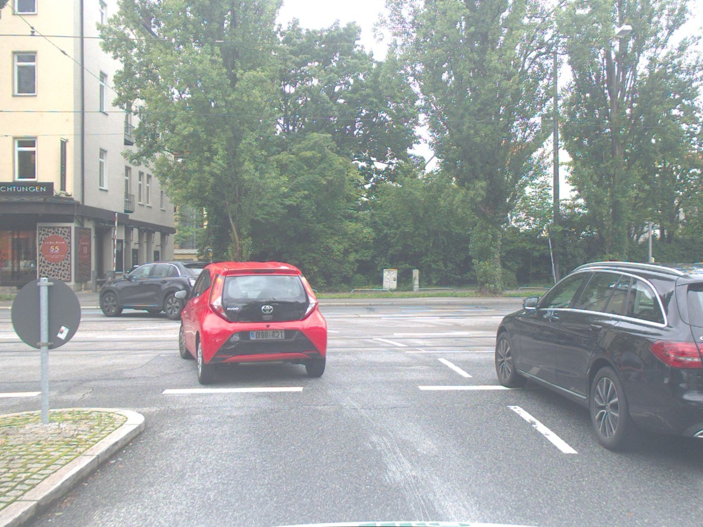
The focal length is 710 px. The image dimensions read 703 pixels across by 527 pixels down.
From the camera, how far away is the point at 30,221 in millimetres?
38156

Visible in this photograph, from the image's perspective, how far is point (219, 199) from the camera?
1228 inches

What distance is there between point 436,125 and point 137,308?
1749 centimetres

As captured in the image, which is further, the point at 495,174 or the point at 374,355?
the point at 495,174

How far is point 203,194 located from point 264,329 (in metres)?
28.8

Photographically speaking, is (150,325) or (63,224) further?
(63,224)

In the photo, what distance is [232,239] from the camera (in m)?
37.8

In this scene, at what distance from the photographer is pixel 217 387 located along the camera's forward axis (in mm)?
8606

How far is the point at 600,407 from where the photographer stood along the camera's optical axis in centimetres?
625

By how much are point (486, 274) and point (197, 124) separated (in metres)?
13.8

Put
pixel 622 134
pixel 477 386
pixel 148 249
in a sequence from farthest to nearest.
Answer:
pixel 148 249, pixel 622 134, pixel 477 386

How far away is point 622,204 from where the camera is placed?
1439 inches

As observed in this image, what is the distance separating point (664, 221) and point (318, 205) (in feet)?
63.2

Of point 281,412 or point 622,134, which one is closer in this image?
point 281,412

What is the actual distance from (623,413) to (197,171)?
27.4 metres

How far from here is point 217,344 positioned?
8.34 metres

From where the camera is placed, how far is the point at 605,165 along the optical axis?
3693 centimetres

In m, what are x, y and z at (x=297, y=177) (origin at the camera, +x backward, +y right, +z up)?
(-42.38, -3.24, 4.91)

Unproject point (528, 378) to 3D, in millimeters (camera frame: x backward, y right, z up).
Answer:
(-7951, 2001, -1243)

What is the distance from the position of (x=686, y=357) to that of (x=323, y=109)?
4211cm

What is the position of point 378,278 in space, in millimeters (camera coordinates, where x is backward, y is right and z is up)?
(-39469, 1472, -802)

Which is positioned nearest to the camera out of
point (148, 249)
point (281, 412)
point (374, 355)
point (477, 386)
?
point (281, 412)

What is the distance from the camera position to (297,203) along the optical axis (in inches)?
1442
